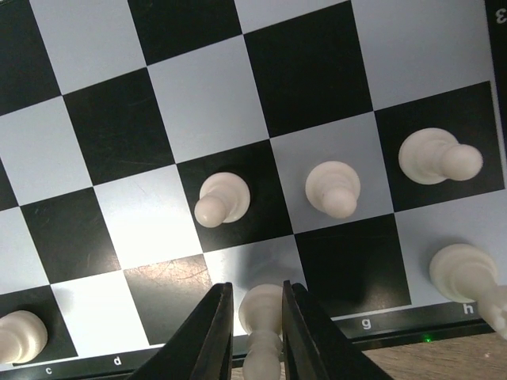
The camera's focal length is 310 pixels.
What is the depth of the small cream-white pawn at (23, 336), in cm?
11.3
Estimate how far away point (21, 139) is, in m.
0.107
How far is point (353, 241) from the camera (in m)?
0.098
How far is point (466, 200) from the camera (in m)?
0.092
